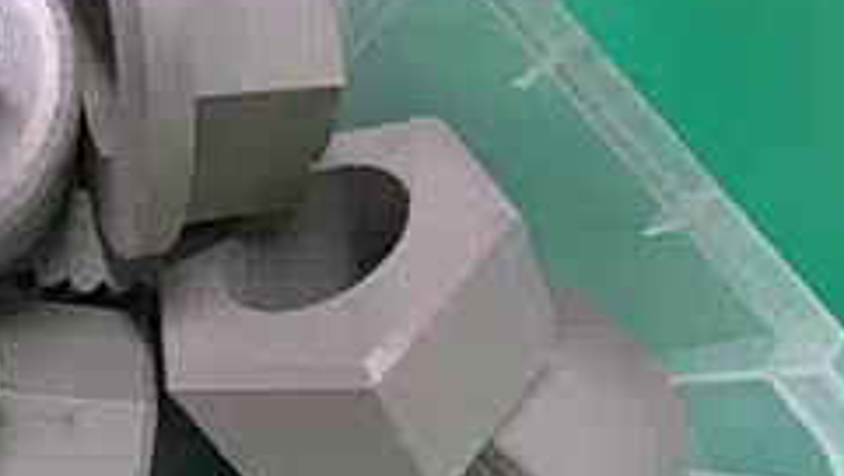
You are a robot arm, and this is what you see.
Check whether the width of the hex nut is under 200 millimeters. Yes.
